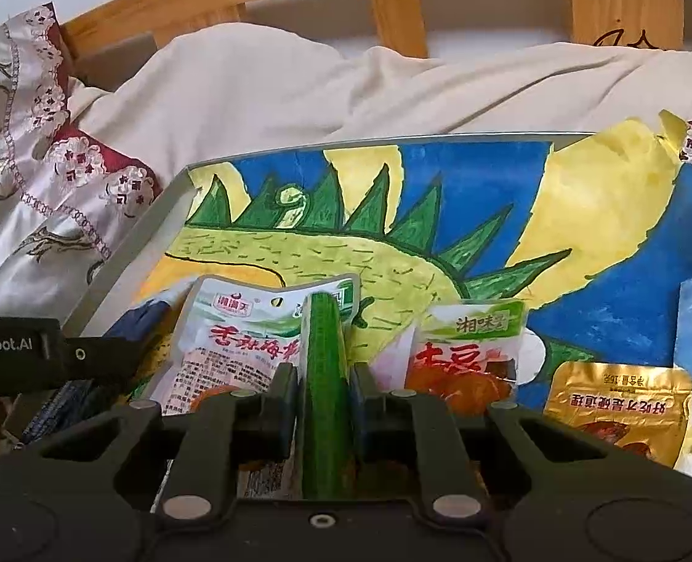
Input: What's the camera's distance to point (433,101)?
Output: 33.7 cm.
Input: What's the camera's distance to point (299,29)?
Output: 42.1 cm.
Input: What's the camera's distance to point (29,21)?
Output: 40.5 cm.
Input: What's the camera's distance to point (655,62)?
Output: 28.4 cm.
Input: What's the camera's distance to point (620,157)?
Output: 23.5 cm.
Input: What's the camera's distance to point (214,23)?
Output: 42.6 cm.
